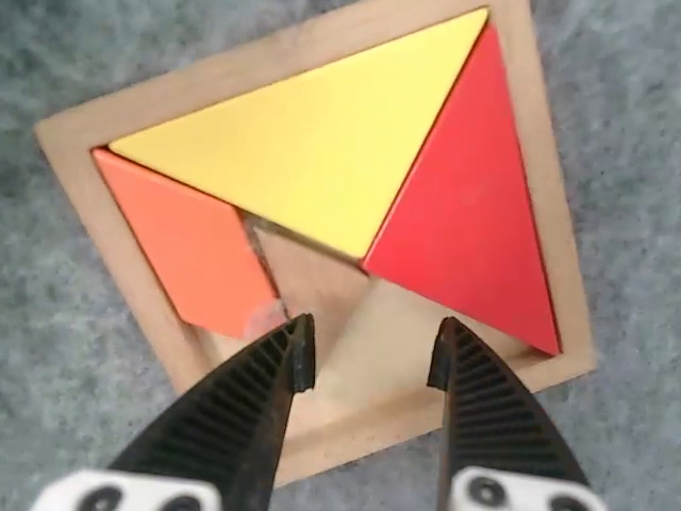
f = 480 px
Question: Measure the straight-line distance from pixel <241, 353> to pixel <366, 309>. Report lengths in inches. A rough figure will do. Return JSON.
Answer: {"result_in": 2}

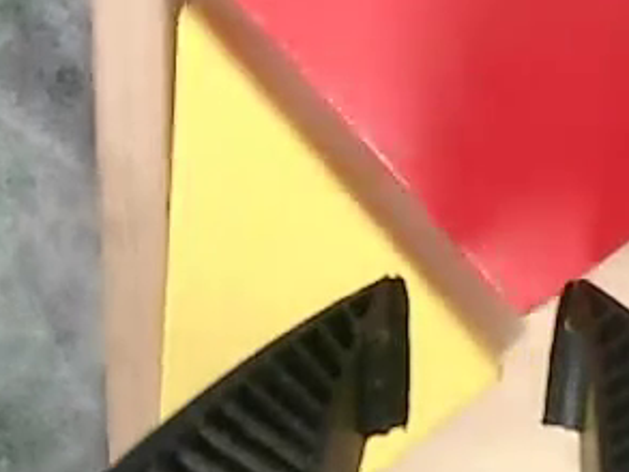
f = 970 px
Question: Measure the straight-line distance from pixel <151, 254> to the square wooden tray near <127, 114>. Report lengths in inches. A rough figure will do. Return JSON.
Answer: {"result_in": 1}

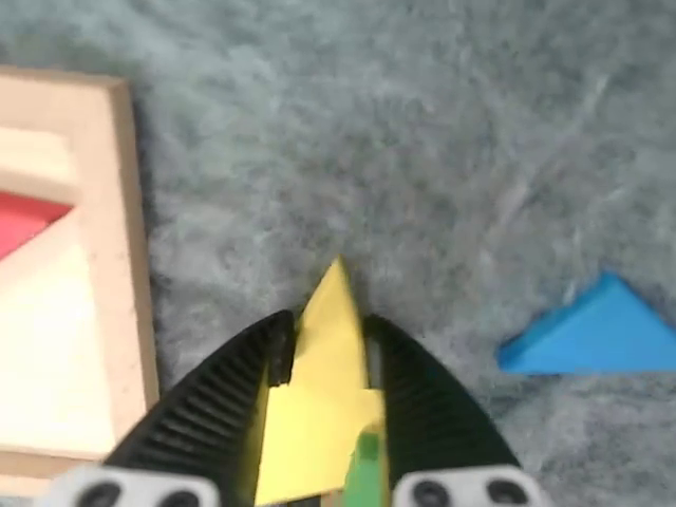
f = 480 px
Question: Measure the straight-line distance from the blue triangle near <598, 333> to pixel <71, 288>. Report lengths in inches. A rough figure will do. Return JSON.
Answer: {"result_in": 5}

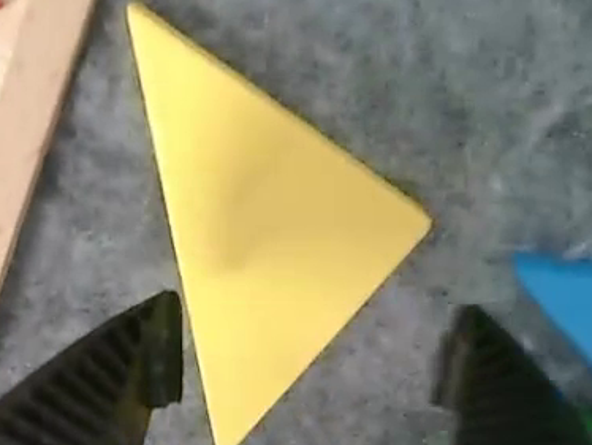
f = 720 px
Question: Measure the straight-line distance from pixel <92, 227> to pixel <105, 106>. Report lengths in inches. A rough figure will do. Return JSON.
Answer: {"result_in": 1}

